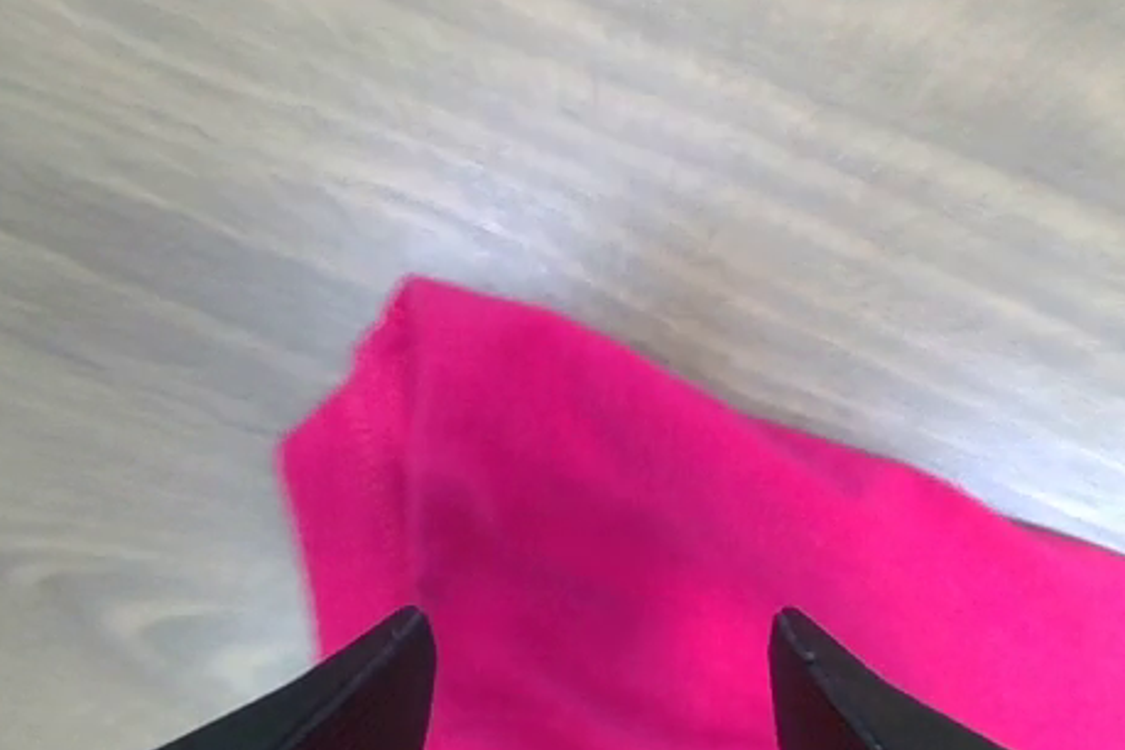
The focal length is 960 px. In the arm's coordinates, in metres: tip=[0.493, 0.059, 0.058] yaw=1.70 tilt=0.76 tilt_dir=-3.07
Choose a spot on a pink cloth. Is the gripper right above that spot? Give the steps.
Pink cloth: at (599, 533)
Where the gripper would land: (594, 581)
Gap right in the picture ≈ 0.001 m
Gap up in the picture ≈ 0.010 m
Picture right, in the arm's axes = (cos(yaw), sin(yaw)) = (cos(1.70), sin(1.70)) = (-0.129, 0.992)
Picture up, in the arm's axes = (-sin(yaw), cos(yaw)) = (-0.992, -0.129)
Move = gap right × picture right + gap up × picture up = 0.001 × (-0.129, 0.992) + 0.010 × (-0.992, -0.129) = (-0.010, 0.000) m
Goal = tip + move = (0.493, 0.059) + (-0.010, 0.000) = (0.483, 0.059) m
Distance to move = √((-0.010)² + 0.000²) = 0.010 m
Lined up (within 0.02 m)? 0.010 < 0.02, so yes
